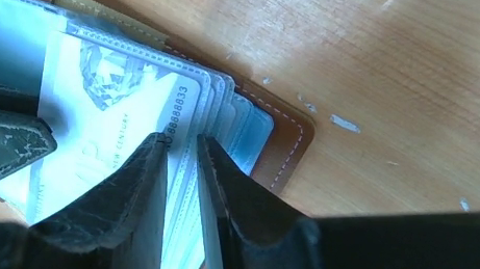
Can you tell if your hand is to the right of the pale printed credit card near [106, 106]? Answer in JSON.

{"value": true}

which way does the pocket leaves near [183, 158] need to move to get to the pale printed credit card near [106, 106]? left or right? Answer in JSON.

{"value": "left"}

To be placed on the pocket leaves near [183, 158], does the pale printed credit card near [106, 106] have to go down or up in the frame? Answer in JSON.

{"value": "down"}

